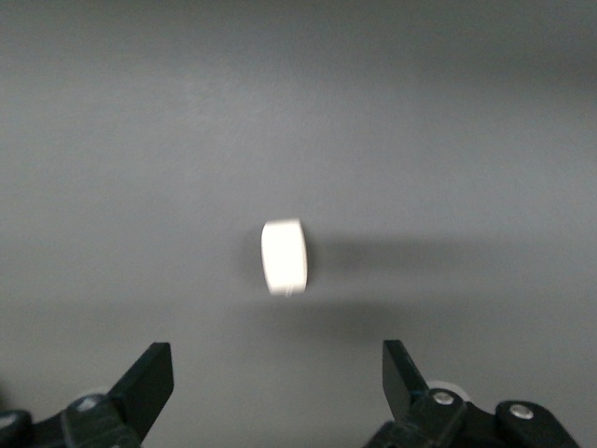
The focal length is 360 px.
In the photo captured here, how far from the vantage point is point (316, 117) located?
13.08 inches

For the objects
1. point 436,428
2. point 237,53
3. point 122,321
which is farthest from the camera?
point 122,321

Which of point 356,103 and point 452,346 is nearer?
point 356,103

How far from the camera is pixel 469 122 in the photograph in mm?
334

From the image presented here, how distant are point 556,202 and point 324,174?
225 millimetres

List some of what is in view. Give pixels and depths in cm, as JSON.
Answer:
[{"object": "bun", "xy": [284, 257], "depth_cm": 31.6}]

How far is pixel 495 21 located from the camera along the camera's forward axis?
1.058ft

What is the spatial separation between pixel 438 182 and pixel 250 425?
309 millimetres

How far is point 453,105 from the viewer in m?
0.332

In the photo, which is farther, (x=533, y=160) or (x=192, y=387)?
(x=192, y=387)

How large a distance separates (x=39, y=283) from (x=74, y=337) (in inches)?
2.48

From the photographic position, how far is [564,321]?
36.1cm

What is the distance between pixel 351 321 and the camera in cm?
35.9

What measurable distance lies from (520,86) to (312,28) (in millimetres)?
198

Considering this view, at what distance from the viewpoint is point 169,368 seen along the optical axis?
151 millimetres

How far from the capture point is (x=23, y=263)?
34.8 cm

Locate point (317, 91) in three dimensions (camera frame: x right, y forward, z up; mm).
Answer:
(15, 329, 125)

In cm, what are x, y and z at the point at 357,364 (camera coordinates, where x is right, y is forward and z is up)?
(5.7, 36.5, -13.8)
